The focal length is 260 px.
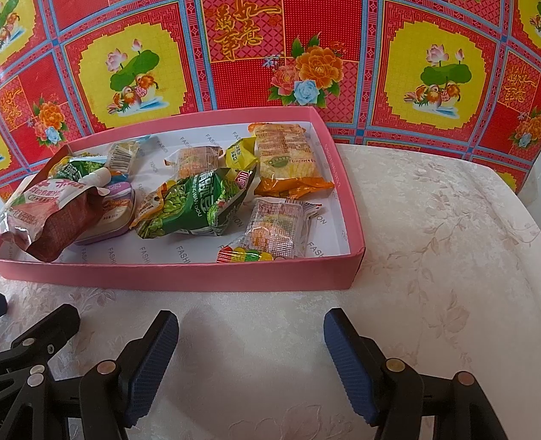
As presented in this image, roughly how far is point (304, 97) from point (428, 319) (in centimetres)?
20.3

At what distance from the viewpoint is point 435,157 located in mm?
230

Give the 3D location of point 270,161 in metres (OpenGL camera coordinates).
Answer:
(0.000, 0.040, -0.178)

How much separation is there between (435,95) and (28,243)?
342 mm

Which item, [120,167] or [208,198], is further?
[120,167]

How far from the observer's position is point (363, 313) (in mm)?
123

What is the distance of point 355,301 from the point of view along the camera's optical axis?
128 mm

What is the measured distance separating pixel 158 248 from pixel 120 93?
17.7 cm

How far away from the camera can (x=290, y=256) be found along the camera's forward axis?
0.14 metres

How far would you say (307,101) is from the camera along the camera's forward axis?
0.741 ft

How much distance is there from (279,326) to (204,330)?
0.122 ft

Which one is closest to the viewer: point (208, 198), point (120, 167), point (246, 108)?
point (208, 198)

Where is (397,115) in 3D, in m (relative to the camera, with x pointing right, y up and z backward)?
(0.126, 0.105, -0.225)

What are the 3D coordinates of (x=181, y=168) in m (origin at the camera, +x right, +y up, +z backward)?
(-0.065, 0.039, -0.184)

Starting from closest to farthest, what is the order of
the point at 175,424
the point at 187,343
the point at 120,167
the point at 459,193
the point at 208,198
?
1. the point at 175,424
2. the point at 187,343
3. the point at 208,198
4. the point at 459,193
5. the point at 120,167

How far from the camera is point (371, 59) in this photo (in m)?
0.19

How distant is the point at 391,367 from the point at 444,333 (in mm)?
71

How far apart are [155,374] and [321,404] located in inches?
2.78

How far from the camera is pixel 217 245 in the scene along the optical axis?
0.15m

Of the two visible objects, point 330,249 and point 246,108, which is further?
point 246,108

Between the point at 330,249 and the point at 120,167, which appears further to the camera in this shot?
the point at 120,167

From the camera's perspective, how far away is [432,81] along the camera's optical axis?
0.19 metres

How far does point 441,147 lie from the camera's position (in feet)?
0.79
